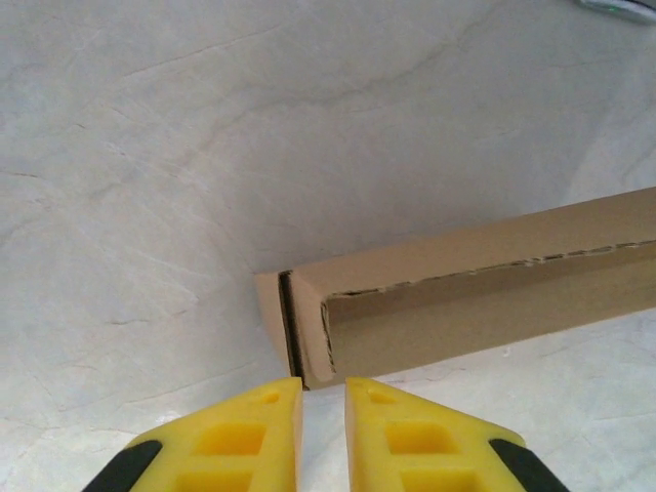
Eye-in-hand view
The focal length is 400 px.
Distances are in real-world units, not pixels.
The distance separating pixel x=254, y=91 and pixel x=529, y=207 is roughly 22.0 cm.
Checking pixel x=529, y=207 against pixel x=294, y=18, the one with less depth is pixel x=294, y=18.
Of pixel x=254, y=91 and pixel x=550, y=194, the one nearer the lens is pixel x=254, y=91.
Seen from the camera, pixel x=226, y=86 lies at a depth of 25.6 cm.
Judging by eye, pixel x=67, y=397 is 25.3 cm from the camera.
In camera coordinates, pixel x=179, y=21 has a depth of 24.7 cm.
